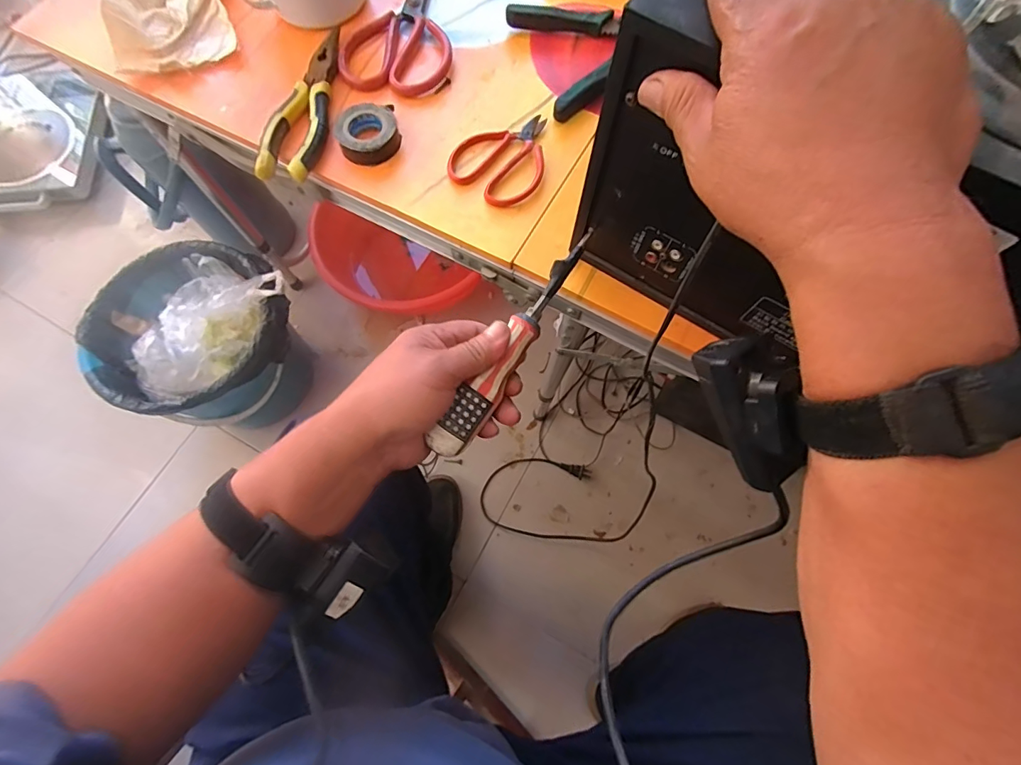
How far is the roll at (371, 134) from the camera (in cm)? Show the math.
Edge pixels: (333, 135), (401, 135)
Physical size across the view ≈ 6.2 cm
Size in the image = 401 - 333 = 68 px
Focal length ≈ 460 px
Depth = focal length · physical size / size in the image = 460 · 6.2 / 68 = 41.9 cm
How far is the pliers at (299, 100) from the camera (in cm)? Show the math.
Edge pixels: (337, 27), (288, 173)
Physical size across the view ≈ 14.3 cm
Size in the image = √((337 - 288)² + (173 - 27)²) = 154 px
Depth = focal length · physical size / size in the image = 460 · 14.3 / 154 = 42.7 cm
